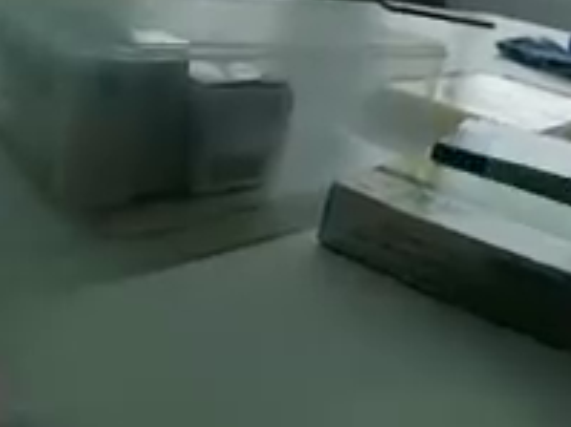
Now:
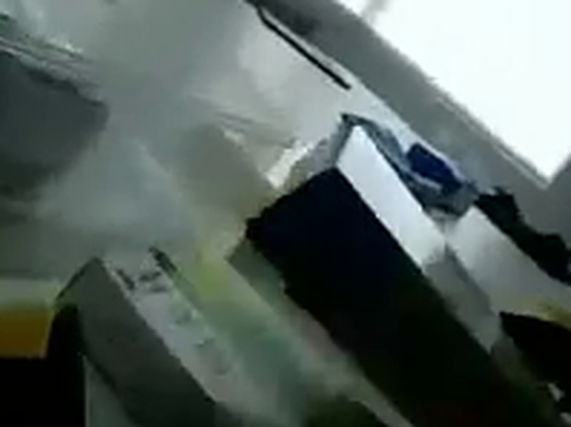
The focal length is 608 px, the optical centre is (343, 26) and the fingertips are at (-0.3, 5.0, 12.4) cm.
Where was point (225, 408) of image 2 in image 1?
[496, 245]
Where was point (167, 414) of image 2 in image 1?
[455, 272]
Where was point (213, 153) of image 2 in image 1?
[397, 104]
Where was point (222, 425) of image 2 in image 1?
[499, 258]
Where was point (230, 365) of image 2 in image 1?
[486, 217]
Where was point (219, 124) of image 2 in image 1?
[394, 79]
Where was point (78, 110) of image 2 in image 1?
[267, 96]
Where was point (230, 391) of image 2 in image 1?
[496, 232]
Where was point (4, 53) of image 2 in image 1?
[190, 72]
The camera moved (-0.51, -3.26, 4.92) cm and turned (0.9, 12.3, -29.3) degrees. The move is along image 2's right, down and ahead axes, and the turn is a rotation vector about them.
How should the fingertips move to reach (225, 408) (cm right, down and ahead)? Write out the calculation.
Same point in image 1: (496, 245)
Lens distortion: too large to triangulate
Depth ≈ 14.7 cm
Right of the camera ≈ -3.4 cm
Down from the camera ≈ 10.9 cm
From the fingertips = (right, down, depth) - fingertips = (-3.4, 10.9, 14.7) - (-0.3, 5.0, 12.4) = (-3.1, 5.9, 2.3) cm
Would closing now pinch that exact spot? no
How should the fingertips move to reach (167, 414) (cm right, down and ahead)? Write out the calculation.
Same point in image 1: (455, 272)
Lens distortion: too large to triangulate
Depth ≈ 15.1 cm
Right of the camera ≈ -5.3 cm
Down from the camera ≈ 11.7 cm
From the fingertips = (right, down, depth) - fingertips = (-5.3, 11.7, 15.1) - (-0.3, 5.0, 12.4) = (-5.0, 6.7, 2.7) cm
Would closing now pinch that exact spot? no
